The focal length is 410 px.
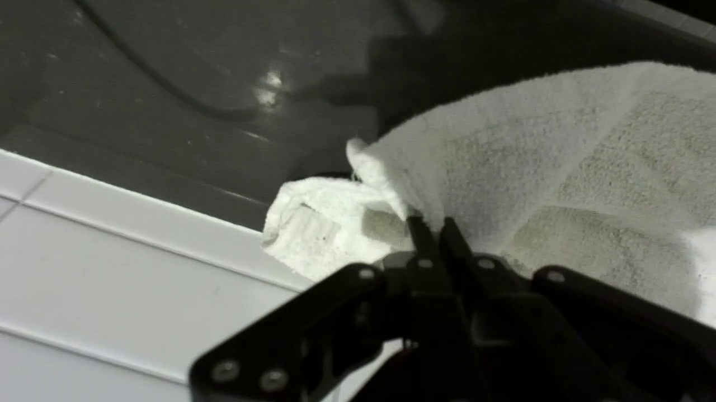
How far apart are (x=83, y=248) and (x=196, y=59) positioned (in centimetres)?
13.9

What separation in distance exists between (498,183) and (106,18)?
202 mm

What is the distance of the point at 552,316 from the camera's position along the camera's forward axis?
0.095 meters

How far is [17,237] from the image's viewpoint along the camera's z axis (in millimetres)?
245

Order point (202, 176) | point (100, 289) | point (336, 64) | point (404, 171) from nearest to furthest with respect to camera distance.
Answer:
point (404, 171) → point (336, 64) → point (100, 289) → point (202, 176)

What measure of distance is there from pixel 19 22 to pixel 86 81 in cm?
3.8

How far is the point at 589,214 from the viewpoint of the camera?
0.204 metres

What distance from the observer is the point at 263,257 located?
0.916 feet

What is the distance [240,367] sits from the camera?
83 millimetres

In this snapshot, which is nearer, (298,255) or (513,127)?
(513,127)

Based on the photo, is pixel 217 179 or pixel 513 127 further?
pixel 217 179

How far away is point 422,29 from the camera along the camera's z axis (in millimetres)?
180

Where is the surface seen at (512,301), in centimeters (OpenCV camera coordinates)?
(3.8, 2.5, 10.0)

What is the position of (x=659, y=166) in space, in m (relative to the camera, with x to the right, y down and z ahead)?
(0.138, -0.016, 0.189)

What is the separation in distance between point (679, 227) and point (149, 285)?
28.6 centimetres

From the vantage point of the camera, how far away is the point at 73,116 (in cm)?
25.1

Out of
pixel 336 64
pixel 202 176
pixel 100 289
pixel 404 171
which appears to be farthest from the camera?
pixel 202 176

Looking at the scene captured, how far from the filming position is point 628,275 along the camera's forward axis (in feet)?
0.686

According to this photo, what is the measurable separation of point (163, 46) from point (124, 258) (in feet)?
0.429

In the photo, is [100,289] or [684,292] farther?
[100,289]

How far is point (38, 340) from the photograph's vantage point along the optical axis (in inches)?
8.28

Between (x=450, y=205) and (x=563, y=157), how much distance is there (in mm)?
52

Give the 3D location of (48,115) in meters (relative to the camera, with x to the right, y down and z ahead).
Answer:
(-0.191, -0.053, 0.253)
